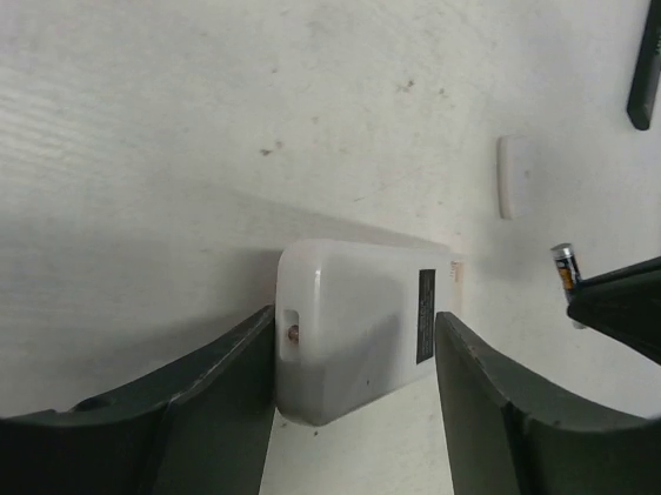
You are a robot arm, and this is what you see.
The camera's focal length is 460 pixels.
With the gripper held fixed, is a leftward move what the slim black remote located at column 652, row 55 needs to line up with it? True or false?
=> true
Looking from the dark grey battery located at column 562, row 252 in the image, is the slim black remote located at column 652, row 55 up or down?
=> up
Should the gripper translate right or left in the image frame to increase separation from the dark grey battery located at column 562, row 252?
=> left
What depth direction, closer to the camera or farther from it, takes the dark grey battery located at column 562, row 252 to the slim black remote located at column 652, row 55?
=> farther
